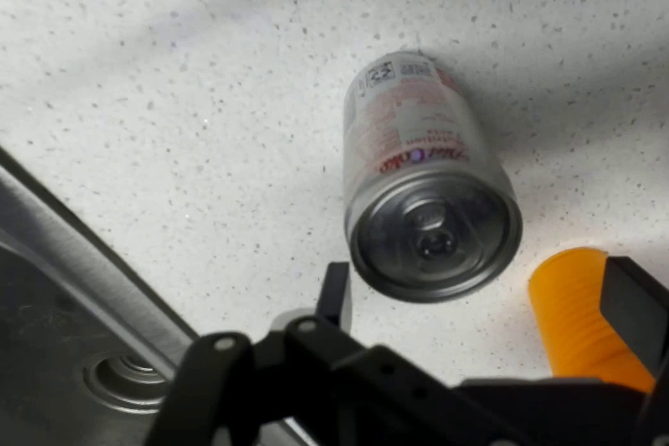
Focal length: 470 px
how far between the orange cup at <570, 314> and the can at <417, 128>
162 mm
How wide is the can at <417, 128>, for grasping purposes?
50 mm
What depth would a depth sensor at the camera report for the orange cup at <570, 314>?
257 mm
